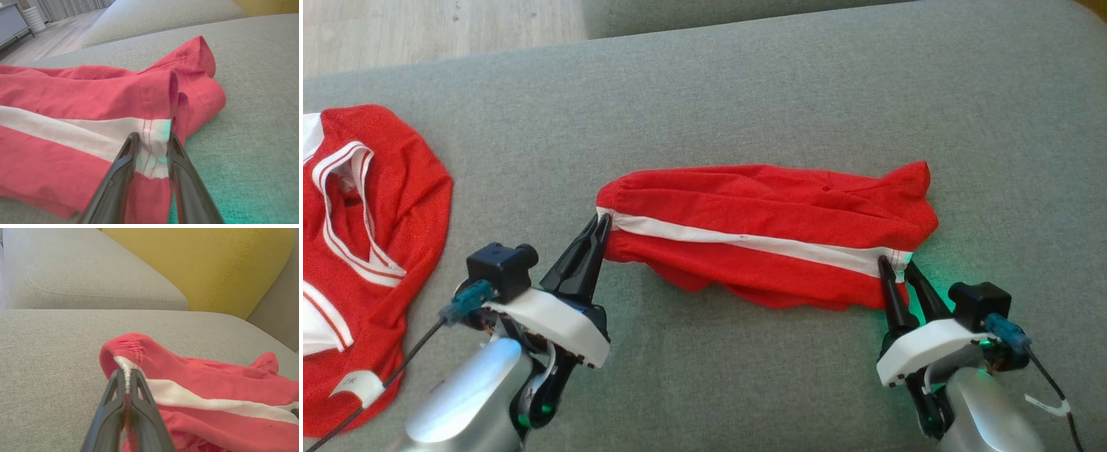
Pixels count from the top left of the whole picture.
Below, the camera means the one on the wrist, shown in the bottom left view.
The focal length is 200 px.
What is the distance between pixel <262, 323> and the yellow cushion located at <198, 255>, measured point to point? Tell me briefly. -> Taking depth into account, pixel <262, 323> and the yellow cushion located at <198, 255> are 413 millimeters apart.
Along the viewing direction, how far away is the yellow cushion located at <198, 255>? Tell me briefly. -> The yellow cushion located at <198, 255> appears at a camera distance of 778 millimeters.
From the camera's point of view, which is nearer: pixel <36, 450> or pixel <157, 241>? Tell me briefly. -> Between pixel <36, 450> and pixel <157, 241>, the one closer to the camera is pixel <36, 450>.
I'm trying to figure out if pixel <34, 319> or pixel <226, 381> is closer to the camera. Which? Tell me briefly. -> Between pixel <34, 319> and pixel <226, 381>, the one that comes first in depth is pixel <226, 381>.
